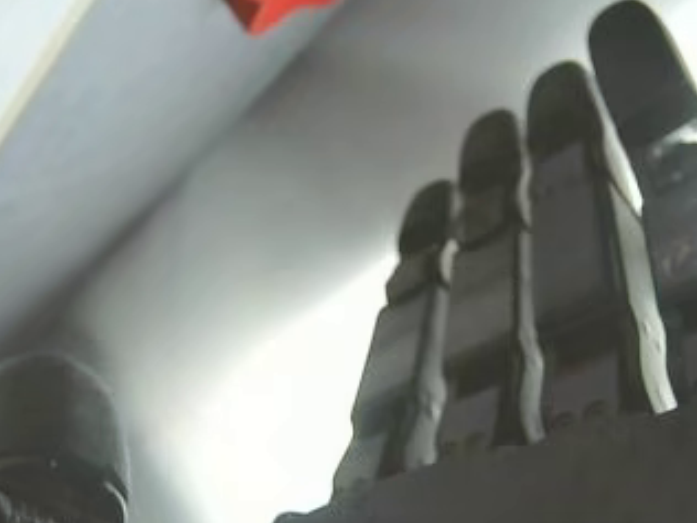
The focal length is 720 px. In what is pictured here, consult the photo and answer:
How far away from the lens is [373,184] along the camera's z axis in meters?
0.375

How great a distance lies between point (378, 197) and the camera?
0.376 m

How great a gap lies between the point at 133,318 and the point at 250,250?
0.330 feet

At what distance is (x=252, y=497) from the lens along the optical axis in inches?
18.28

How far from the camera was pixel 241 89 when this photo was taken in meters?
0.360

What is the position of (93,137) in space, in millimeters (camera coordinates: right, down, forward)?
(-98, -47, 302)

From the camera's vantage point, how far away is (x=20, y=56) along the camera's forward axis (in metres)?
0.215

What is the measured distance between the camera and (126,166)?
352mm

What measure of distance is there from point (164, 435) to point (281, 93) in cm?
23.7

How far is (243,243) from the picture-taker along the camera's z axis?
0.415m

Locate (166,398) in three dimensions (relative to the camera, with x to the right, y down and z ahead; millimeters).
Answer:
(-115, 88, 470)

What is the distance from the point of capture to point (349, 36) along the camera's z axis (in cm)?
35.8

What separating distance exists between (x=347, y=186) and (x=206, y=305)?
4.66 inches

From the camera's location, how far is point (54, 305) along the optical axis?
48.3cm

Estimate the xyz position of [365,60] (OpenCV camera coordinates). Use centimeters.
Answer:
(0.9, -9.5, 35.9)

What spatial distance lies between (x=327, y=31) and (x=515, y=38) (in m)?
0.091
